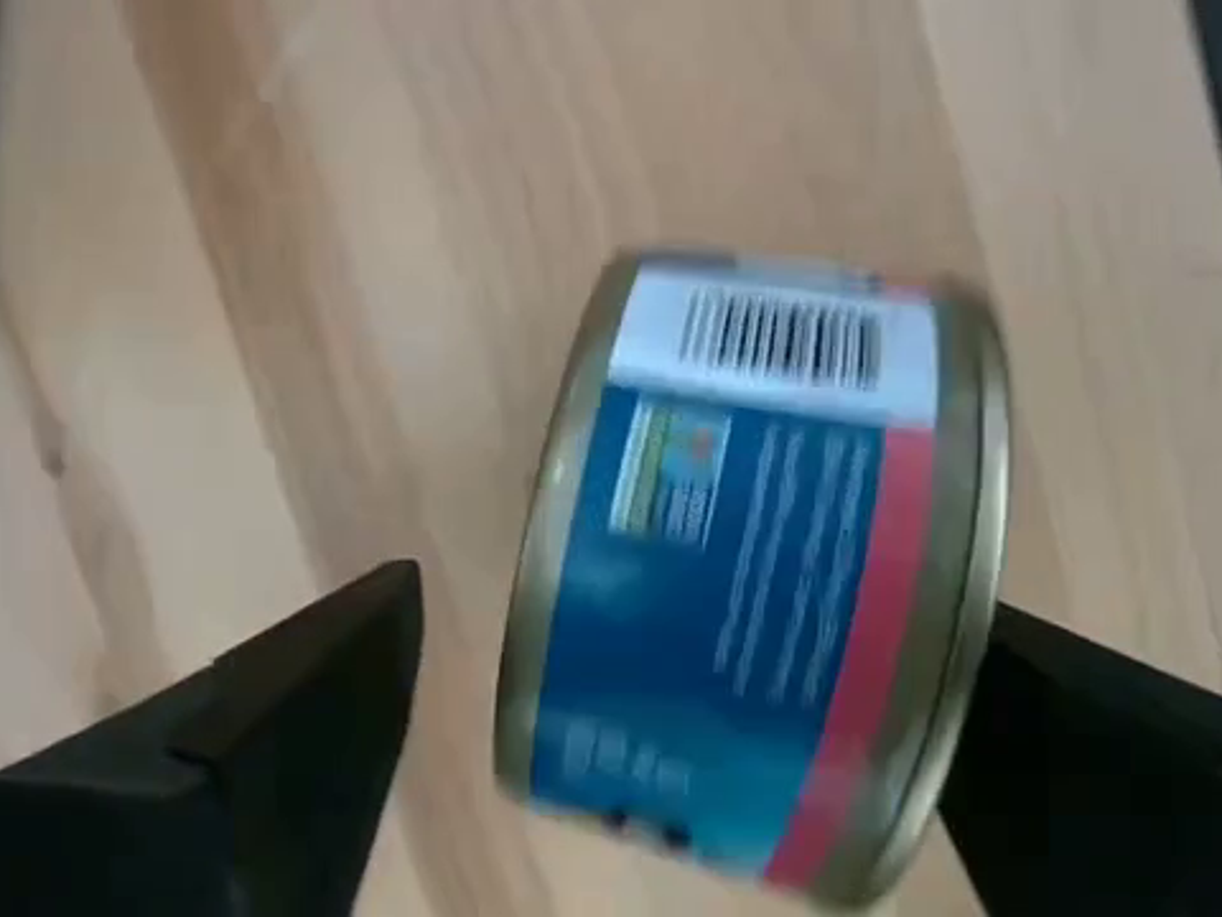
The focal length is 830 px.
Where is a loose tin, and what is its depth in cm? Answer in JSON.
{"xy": [749, 574], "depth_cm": 6.7}
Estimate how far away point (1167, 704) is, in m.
0.066
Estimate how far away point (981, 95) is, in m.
0.154
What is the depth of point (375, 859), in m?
0.183
